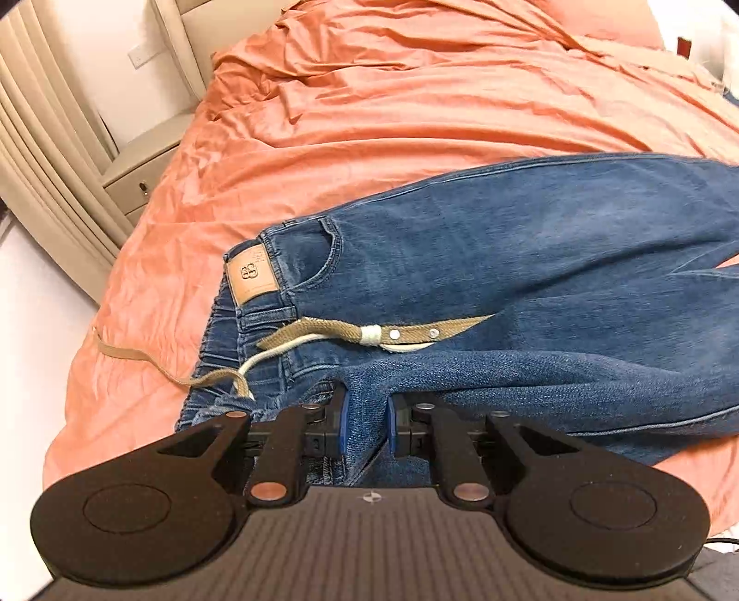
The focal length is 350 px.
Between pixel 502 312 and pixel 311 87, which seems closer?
pixel 502 312

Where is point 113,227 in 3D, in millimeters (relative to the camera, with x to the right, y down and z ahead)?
(-911, -283, 951)

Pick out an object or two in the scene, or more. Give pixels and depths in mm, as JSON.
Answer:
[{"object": "orange bedspread", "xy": [370, 101], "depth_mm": 534}, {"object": "beige nightstand", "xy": [139, 175], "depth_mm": 929}, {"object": "tan drawstring", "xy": [370, 333], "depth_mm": 260}]

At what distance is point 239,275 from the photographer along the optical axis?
1.068 ft

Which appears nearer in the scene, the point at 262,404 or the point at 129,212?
the point at 262,404

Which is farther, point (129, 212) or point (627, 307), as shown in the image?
point (129, 212)

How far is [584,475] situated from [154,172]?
4.164ft

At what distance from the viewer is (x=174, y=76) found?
0.946 meters

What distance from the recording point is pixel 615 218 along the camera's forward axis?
304 millimetres

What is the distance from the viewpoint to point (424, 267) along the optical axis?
0.311 metres

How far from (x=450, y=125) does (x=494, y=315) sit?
0.318 meters

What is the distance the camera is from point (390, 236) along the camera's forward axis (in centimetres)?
33.8

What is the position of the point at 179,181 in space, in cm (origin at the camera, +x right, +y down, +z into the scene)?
(-33.8, -22.3, 51.5)

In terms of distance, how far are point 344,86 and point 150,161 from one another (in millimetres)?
750

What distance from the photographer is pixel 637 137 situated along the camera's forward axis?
1.236ft

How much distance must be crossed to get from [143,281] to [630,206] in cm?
61.5

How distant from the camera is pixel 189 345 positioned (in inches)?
11.94

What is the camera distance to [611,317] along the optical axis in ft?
0.748
